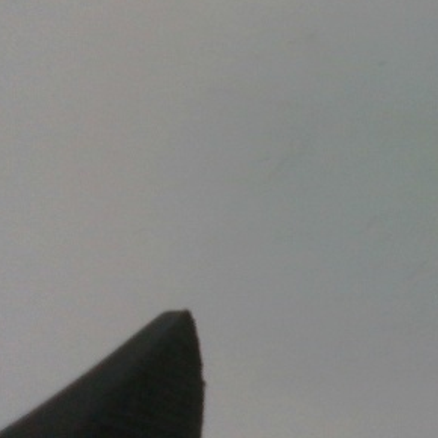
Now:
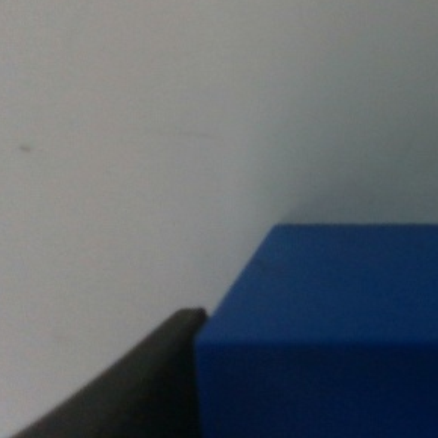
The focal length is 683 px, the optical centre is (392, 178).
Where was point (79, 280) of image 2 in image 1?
out of view
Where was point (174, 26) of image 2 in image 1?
out of view
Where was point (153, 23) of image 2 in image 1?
out of view
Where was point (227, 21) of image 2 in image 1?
out of view
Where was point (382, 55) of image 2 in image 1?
out of view
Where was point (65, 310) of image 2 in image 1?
out of view
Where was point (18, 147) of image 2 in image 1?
out of view
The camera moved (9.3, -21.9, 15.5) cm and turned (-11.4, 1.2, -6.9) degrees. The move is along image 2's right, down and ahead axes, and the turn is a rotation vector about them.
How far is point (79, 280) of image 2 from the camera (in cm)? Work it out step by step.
In image 1: out of view, so can't triangulate
Depth ≈ 13.8 cm
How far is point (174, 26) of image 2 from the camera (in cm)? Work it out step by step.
In image 1: out of view, so can't triangulate
Depth ≈ 13.0 cm
